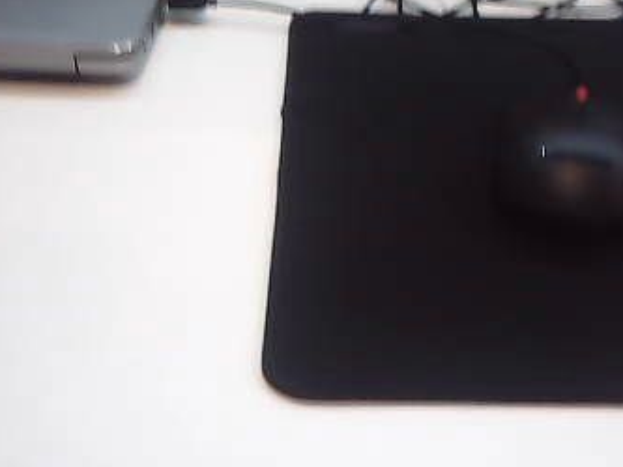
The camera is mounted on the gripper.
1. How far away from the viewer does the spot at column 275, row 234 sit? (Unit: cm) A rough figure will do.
32
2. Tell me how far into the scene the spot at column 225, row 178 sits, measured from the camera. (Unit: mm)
356
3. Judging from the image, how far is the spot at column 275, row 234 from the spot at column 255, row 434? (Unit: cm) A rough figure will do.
9
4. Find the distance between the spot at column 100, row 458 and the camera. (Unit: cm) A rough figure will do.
25
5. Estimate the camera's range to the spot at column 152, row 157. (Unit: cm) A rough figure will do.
37
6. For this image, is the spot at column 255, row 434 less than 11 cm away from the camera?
No
